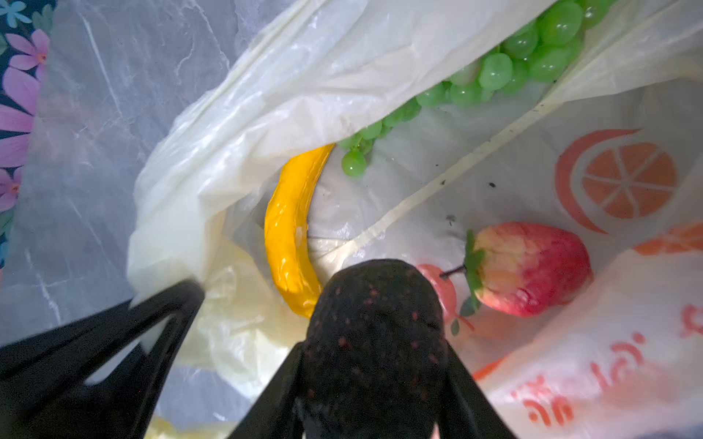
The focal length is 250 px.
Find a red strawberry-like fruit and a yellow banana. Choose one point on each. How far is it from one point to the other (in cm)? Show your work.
Red strawberry-like fruit: pixel (528, 266), depth ≈ 13.3 cm
Yellow banana: pixel (289, 227), depth ≈ 18.5 cm
Offset in the image plane ≈ 14.5 cm
Depth offset = 18.5 - 13.3 = 5.2 cm
Straight-line distance = √(offset in the image plane² + depth offset²) = √(14.5² + 5.2²) = 15.4 cm
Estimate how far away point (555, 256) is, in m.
0.133
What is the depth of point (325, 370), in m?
0.071
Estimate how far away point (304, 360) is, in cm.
7.6
